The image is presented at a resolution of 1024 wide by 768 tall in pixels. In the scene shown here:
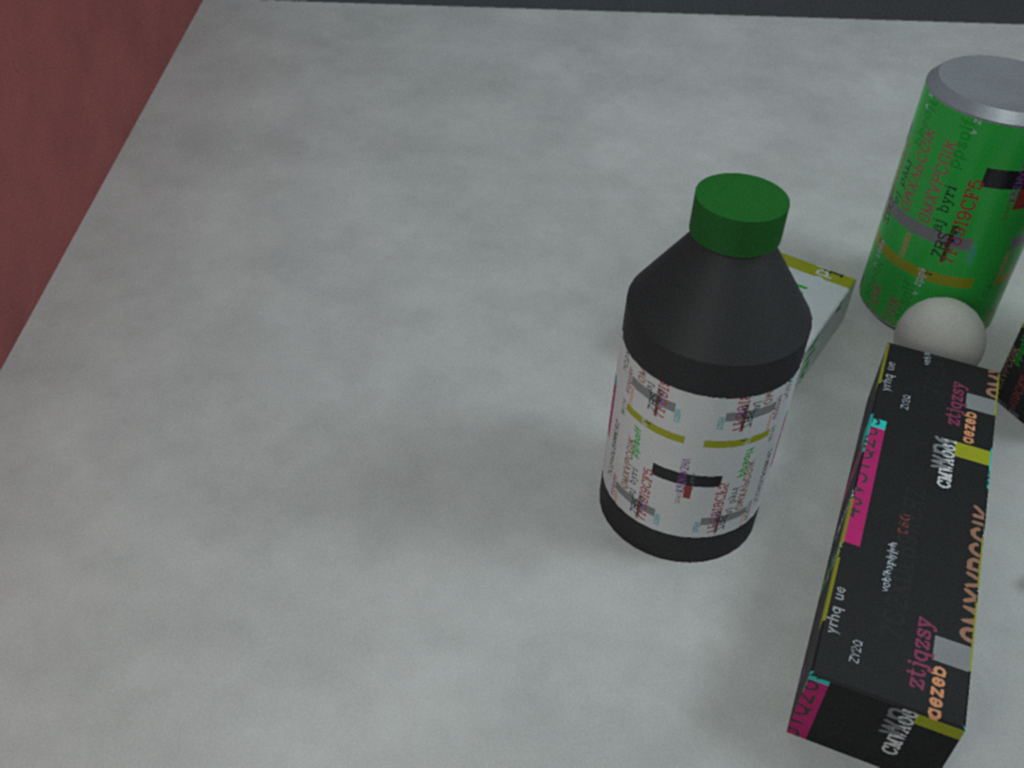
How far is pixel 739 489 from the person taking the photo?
373 millimetres

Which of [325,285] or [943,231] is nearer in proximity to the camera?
[943,231]

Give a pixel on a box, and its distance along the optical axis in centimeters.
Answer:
(904, 569), 35.2 centimeters

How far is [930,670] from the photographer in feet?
1.056

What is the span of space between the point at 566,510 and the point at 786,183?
0.996ft

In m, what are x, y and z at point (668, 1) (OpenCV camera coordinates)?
(0.494, -1.208, 3.243)

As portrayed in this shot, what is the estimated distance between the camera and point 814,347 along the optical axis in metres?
0.473

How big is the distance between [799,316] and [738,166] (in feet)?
1.035

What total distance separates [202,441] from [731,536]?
22.2cm

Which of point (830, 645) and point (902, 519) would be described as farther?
point (902, 519)

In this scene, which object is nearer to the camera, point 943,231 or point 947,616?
point 947,616

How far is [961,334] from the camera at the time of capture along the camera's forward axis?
45.5cm

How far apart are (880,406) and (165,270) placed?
351 mm

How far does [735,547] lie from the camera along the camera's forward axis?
40.0cm

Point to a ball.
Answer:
(943, 330)

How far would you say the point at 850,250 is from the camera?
566mm

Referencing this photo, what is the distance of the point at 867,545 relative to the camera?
35.9cm

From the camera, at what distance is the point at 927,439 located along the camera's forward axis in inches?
15.81

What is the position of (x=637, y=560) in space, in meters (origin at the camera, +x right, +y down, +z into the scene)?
(0.048, 0.068, 0.395)
